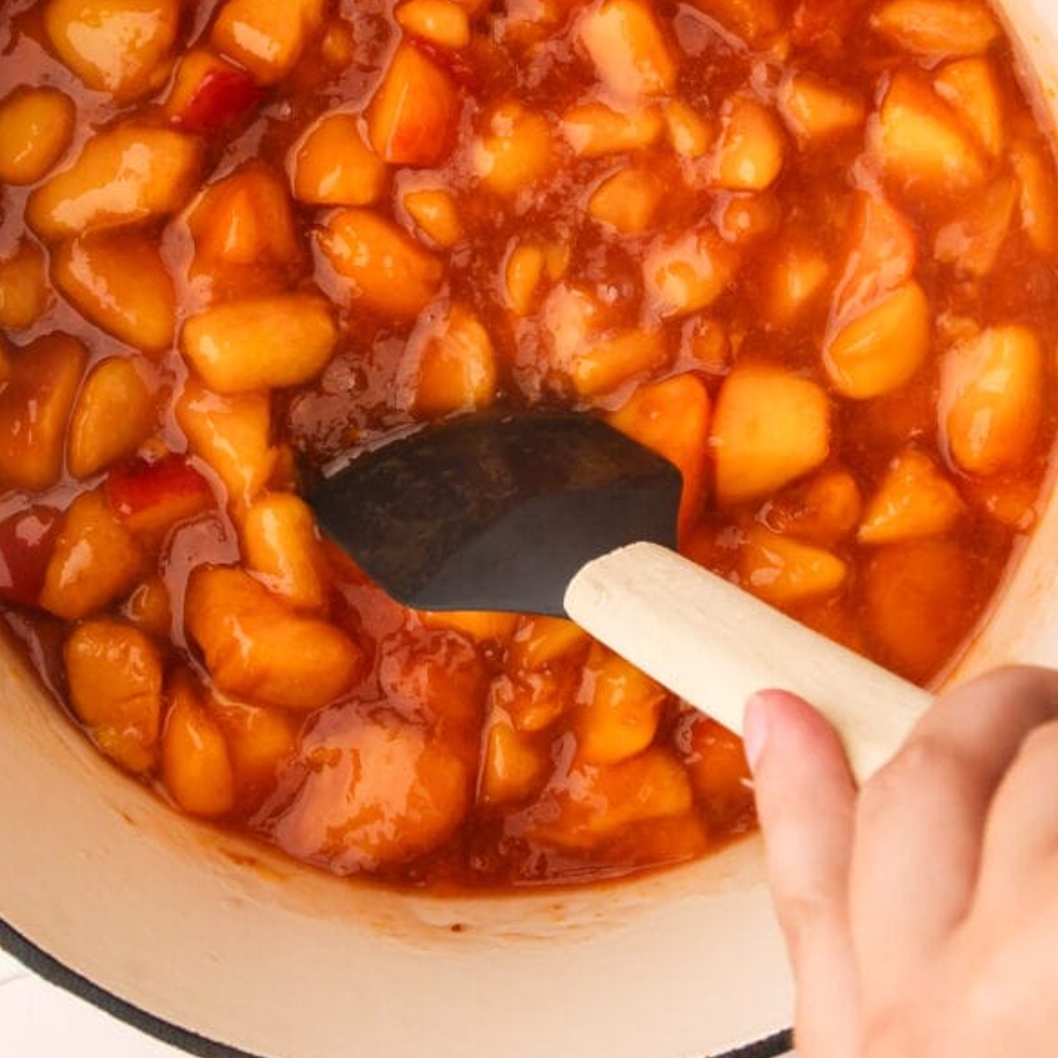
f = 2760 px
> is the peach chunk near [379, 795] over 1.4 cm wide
Yes.
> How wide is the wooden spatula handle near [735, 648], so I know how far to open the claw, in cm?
2.3
